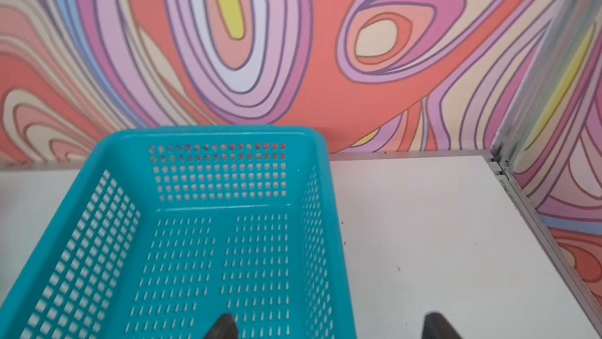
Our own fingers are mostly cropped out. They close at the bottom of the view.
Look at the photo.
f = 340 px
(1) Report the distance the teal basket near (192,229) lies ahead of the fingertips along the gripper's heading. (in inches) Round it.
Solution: 11 inches
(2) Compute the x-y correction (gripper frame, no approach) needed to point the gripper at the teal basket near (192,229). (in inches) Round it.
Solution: left by 7 inches and down by 8 inches
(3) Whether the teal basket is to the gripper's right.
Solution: no
